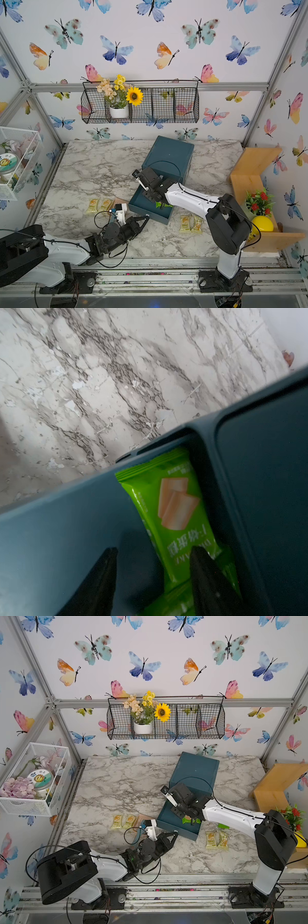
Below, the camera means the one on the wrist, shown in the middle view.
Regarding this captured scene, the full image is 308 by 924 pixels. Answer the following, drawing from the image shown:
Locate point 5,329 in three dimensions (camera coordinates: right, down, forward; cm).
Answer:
(-14.1, -11.7, 15.9)

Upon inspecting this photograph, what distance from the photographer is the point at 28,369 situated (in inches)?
6.45

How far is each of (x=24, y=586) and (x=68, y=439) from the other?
0.408ft

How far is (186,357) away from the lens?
24.5 cm

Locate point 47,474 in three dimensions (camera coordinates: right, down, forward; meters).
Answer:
(-0.103, 0.011, 0.163)

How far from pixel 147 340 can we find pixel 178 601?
0.252 m

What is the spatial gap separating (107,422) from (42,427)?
0.063 meters

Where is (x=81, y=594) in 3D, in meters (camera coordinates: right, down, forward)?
(-0.028, 0.047, 0.065)

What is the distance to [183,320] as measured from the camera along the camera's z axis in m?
0.248

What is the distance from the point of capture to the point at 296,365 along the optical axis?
0.345 meters

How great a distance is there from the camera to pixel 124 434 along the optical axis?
0.198 meters

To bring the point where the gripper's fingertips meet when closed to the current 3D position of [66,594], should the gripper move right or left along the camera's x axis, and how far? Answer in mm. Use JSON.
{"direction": "left", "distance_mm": 41}

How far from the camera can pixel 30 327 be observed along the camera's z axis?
16.7cm

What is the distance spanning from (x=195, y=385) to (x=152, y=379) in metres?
0.067

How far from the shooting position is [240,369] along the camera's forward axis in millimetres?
289

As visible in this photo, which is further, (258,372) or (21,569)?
(258,372)

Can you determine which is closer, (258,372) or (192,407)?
(192,407)

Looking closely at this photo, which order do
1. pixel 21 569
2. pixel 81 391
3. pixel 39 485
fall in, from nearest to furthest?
pixel 21 569 → pixel 39 485 → pixel 81 391

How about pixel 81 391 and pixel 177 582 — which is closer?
pixel 177 582

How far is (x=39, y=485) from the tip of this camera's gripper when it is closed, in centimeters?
12.8

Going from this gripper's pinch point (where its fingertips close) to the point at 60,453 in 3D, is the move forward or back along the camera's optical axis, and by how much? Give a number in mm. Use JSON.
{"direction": "forward", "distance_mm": 74}

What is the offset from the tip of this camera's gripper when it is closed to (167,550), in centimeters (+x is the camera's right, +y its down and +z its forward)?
(1.0, -0.3, 0.3)

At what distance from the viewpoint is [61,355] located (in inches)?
6.97

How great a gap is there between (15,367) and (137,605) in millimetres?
210

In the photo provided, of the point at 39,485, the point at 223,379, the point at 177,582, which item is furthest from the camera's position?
the point at 223,379

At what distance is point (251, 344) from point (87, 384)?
295 millimetres

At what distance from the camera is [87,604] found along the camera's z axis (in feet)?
0.199
